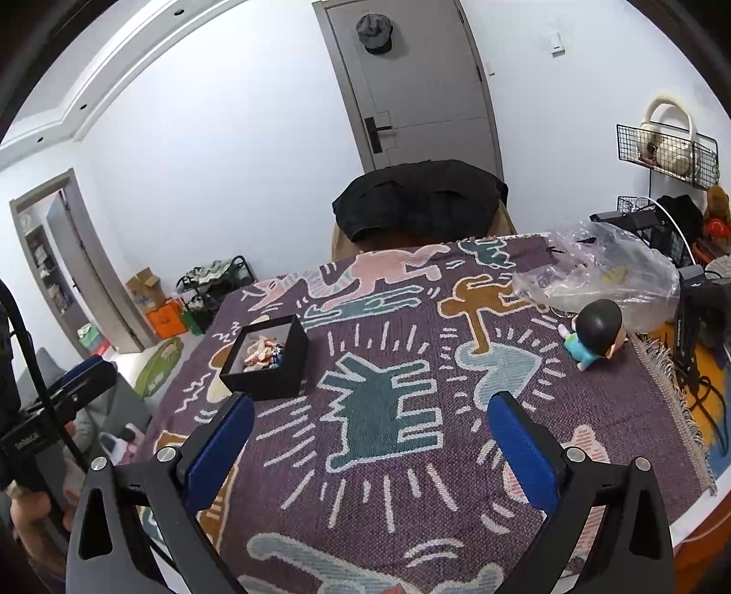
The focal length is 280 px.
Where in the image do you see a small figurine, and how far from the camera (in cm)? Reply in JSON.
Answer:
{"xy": [594, 334], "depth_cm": 23.4}

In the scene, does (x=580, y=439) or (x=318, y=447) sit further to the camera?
(x=318, y=447)

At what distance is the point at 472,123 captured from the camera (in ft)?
4.50

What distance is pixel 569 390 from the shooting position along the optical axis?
0.26 meters

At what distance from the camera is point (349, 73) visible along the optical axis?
3.962 ft

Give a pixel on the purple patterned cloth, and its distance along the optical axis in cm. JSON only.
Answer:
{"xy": [411, 457], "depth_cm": 25.8}

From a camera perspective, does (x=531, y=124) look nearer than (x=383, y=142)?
Yes

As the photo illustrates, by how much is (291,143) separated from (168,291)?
1.78 metres

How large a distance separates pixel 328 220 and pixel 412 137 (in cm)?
78.4

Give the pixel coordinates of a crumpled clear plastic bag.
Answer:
(607, 283)

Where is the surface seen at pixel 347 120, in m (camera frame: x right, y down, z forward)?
(-0.137, -1.175, 1.413)

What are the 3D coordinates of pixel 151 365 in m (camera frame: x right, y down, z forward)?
(-2.009, 0.466, 1.984)

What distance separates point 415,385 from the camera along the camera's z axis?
337mm

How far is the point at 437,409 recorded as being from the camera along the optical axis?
0.987ft

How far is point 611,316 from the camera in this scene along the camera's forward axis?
0.22 meters

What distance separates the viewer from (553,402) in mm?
253

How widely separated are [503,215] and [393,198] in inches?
12.27

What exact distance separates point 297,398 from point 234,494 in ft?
0.53

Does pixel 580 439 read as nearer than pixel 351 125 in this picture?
Yes

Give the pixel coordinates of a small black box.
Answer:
(267, 361)

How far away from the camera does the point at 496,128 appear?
1.36m
